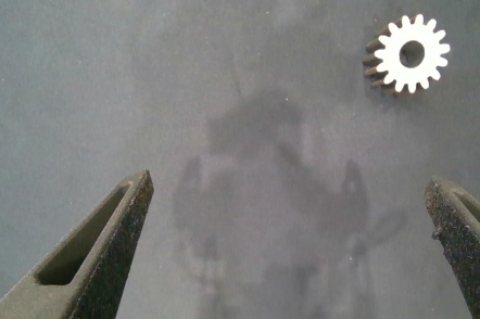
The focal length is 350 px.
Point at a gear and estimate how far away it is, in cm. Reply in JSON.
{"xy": [409, 38], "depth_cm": 19.8}
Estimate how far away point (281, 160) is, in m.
0.239
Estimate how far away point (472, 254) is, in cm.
9.3
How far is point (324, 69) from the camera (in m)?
0.224
